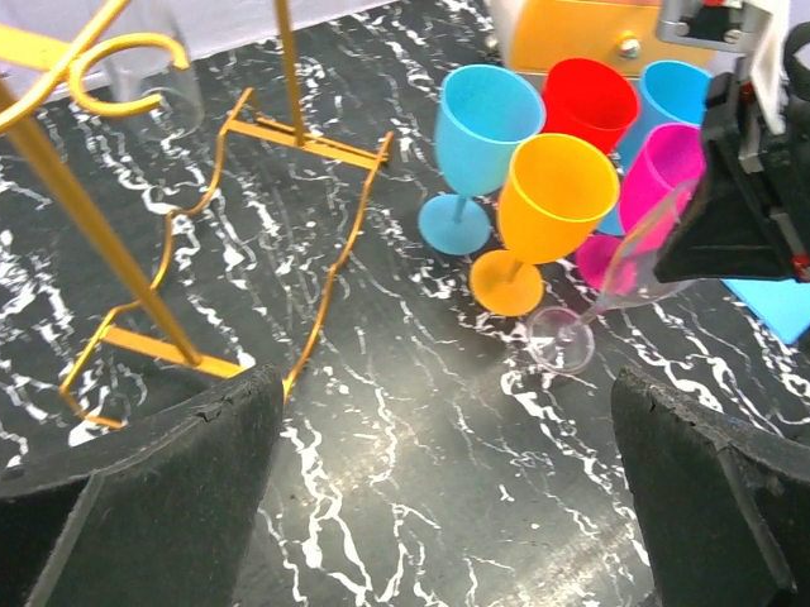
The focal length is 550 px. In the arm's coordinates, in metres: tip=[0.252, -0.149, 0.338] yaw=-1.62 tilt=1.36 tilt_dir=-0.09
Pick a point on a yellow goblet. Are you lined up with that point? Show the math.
Yellow goblet: pixel (560, 192)
Spot straight below the gripper: (371, 517)
Gap right in the image: about 0.132 m
Gap up in the image: about 0.248 m
Image right, in the arm's axes = (cos(yaw), sin(yaw)) = (cos(-1.62), sin(-1.62)) = (-0.049, -0.999)
Image up, in the arm's axes = (-sin(yaw), cos(yaw)) = (0.999, -0.049)
Move = gap right * image right + gap up * image up = 0.132 * (-0.049, -0.999) + 0.248 * (0.999, -0.049) = (0.241, -0.144) m
Target = tip + move = (0.252, -0.149) + (0.241, -0.144) = (0.493, -0.293) m
Distance to move = sqrt(0.241^2 + (-0.144)^2) = 0.281 m
Lined up (within 0.02 m)? 0.281 >= 0.02, so no
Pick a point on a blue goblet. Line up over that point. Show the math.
Blue goblet: pixel (492, 113)
Spot straight below the gripper: (371, 517)
Gap right in the image: about 0.072 m
Gap up in the image: about 0.314 m
Image right, in the arm's axes = (cos(yaw), sin(yaw)) = (cos(-1.62), sin(-1.62)) = (-0.049, -0.999)
Image up, in the arm's axes = (-sin(yaw), cos(yaw)) = (0.999, -0.049)
Move = gap right * image right + gap up * image up = 0.072 * (-0.049, -0.999) + 0.314 * (0.999, -0.049) = (0.310, -0.087) m
Target = tip + move = (0.252, -0.149) + (0.310, -0.087) = (0.562, -0.236) m
Distance to move = sqrt(0.310^2 + (-0.087)^2) = 0.322 m
Lined up already (within 0.02 m)? 0.322 >= 0.02, so no
